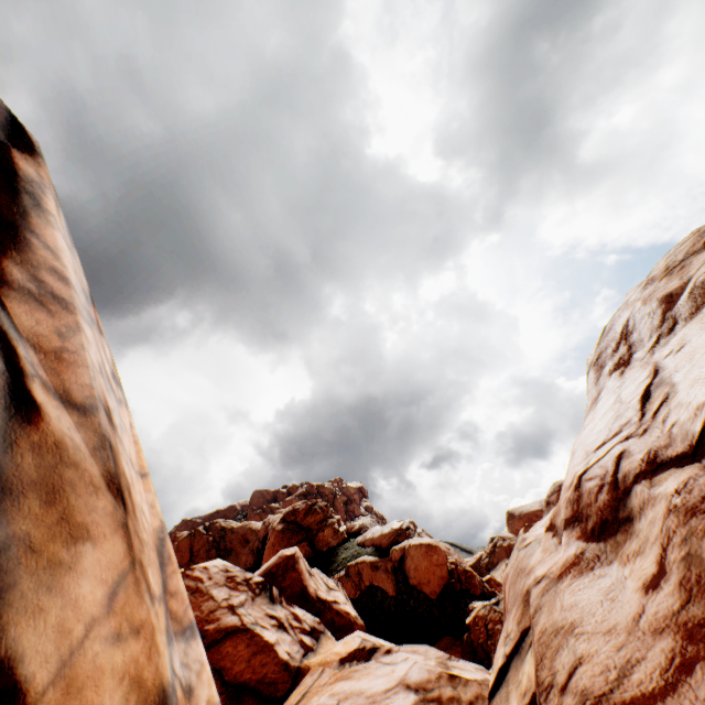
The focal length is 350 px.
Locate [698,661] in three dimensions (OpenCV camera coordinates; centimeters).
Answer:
(368, 328, 375)

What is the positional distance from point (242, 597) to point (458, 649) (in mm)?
22758

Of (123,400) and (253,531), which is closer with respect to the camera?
(123,400)

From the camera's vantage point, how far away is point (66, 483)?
3.07 m

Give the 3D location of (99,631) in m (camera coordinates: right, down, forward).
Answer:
(-2.06, 2.27, 2.87)

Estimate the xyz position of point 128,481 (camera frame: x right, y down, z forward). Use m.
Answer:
(-2.85, 1.64, 4.48)

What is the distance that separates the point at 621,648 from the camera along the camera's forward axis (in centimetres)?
452

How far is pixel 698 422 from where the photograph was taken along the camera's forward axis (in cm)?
536

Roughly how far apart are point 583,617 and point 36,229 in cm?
949

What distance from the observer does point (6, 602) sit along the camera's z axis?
2182 millimetres

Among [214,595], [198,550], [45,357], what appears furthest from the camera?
[198,550]

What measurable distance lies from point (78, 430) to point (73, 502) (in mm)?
893

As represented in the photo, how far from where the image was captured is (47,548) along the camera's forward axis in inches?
104

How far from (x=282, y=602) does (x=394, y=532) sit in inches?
1200

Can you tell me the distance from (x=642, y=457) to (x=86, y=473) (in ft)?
27.3

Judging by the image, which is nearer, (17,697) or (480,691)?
(17,697)

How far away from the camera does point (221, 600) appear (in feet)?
48.5

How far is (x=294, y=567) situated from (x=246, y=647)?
21.3 ft

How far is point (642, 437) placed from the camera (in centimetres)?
677

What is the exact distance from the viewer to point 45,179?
5102 millimetres

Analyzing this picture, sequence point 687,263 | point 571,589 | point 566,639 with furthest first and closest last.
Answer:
point 687,263 > point 571,589 > point 566,639

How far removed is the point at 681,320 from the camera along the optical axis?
29.3ft

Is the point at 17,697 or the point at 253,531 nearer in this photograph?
the point at 17,697
